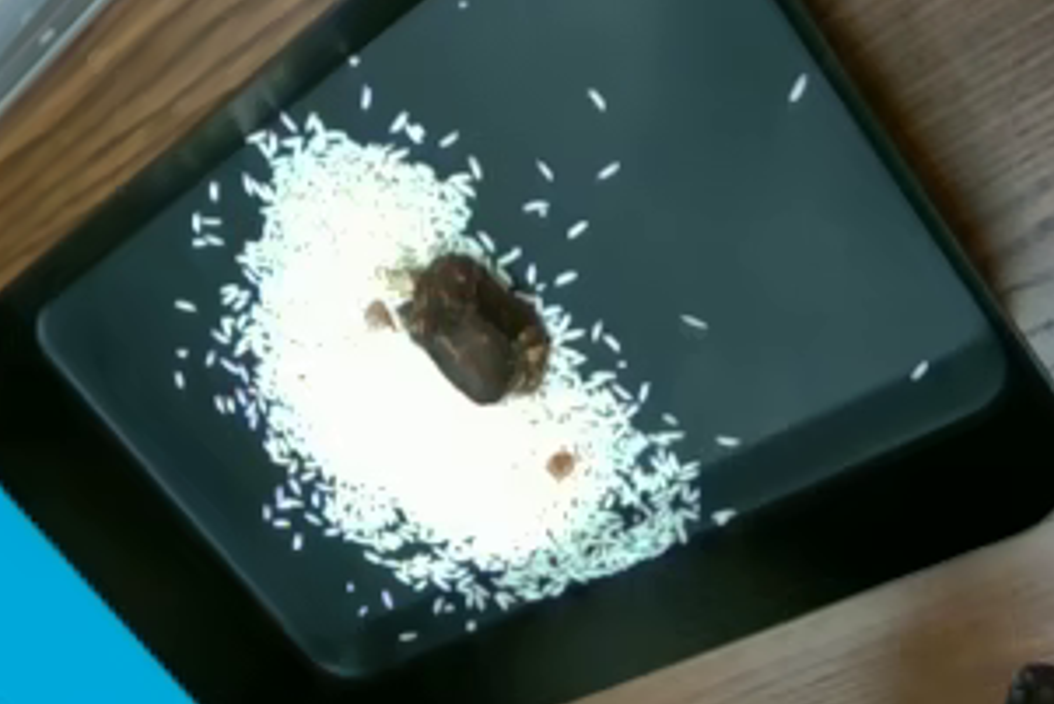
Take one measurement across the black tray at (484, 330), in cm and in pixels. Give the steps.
Physical span ≈ 19.7 cm
Opposite edges: (265, 71), (740, 632)
Apparent span = √((740 - 265)² + (632 - 71)²) = 735 px
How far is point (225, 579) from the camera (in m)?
0.387
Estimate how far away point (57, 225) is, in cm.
35.0
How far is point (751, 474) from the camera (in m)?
0.314
